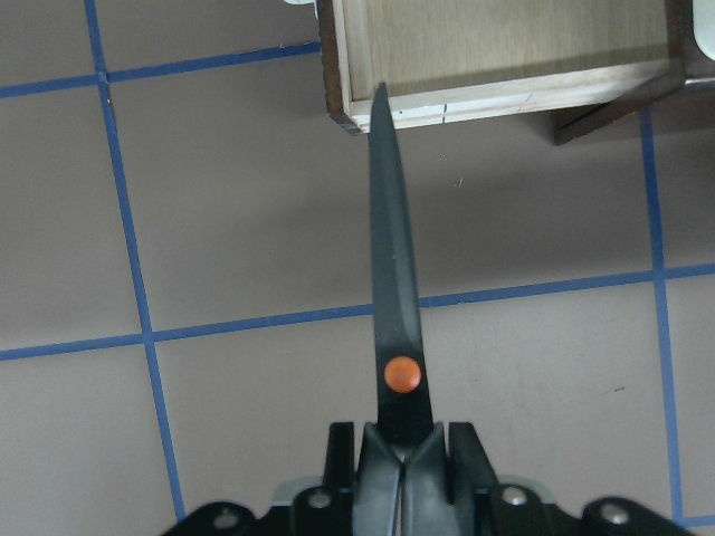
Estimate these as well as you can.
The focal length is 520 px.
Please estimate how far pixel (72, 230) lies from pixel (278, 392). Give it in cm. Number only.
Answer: 25.0
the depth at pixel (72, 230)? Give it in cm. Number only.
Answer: 49.0
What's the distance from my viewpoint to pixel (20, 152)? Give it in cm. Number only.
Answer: 48.5
